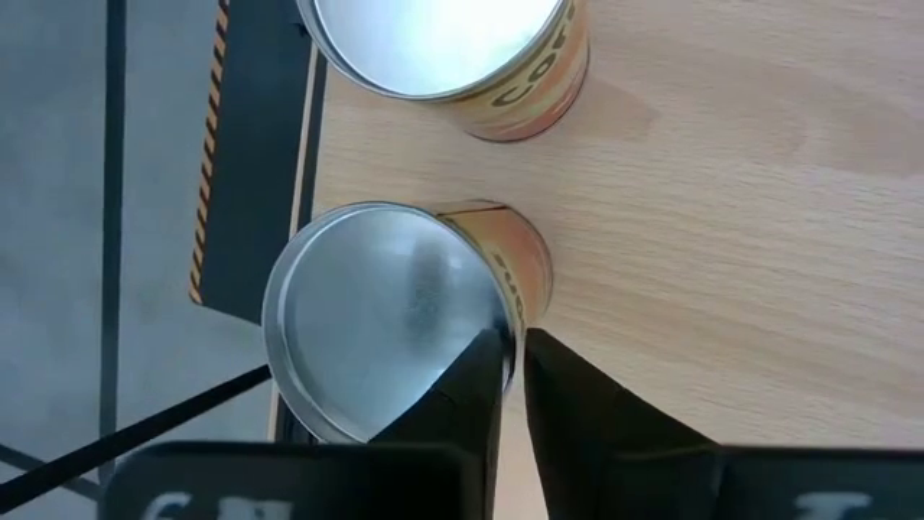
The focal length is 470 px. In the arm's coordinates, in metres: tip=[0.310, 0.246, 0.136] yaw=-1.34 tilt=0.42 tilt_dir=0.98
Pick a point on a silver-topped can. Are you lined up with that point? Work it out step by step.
Silver-topped can: at (482, 58)
Where the gripper would land: (552, 303)
Error right in the image ≈ -0.004 m
Error up in the image ≈ 0.063 m
Image right, in the arm's axes = (cos(yaw), sin(yaw)) = (cos(-1.34), sin(-1.34)) = (0.229, -0.973)
Image up, in the arm's axes = (-sin(yaw), cos(yaw)) = (0.973, 0.229)
Move = error right × image right + error up × image up = -0.004 × (0.229, -0.973) + 0.063 × (0.973, 0.229) = (0.060, 0.018) m
New position = tip + move = (0.310, 0.246) + (0.060, 0.018) = (0.370, 0.264) m
Length of the move = √(0.060² + 0.018²) = 0.063 m
Lined up (within 0.02 m)? 0.063 ≥ 0.02, so no
